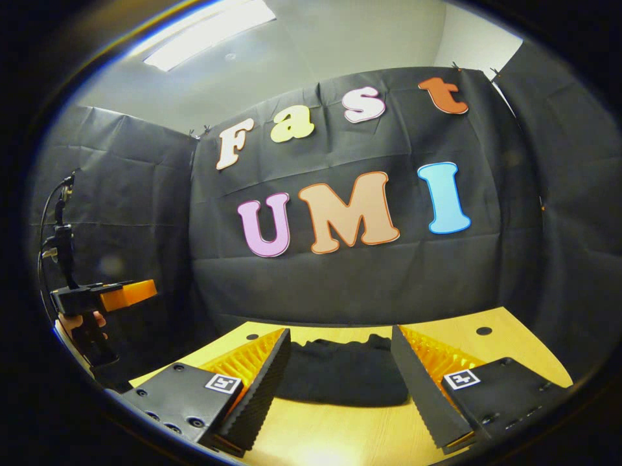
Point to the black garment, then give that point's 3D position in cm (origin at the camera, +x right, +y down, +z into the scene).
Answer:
(343,375), at (6.3, 36.4, 37.7)

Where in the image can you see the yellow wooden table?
(339, 440)

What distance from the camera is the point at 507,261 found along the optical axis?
505mm

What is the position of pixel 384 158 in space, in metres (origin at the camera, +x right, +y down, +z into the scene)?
(0.267, -0.328, 0.730)

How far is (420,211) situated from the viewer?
0.67 m

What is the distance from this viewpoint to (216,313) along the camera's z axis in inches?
41.45

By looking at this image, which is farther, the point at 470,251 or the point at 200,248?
the point at 200,248

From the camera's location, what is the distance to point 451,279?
0.60 m

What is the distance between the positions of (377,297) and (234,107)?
1.46 m

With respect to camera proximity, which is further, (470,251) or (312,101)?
(312,101)

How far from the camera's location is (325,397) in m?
0.32

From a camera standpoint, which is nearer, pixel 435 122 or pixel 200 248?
pixel 435 122

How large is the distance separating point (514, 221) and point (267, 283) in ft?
3.45

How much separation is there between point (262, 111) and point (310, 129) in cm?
38.0

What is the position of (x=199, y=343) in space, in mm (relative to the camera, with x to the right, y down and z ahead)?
(-708, 728, 1002)

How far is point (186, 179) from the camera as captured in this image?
1.15m

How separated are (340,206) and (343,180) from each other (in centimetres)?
11.4

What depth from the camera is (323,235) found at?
0.81 metres

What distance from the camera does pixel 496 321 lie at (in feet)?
1.36
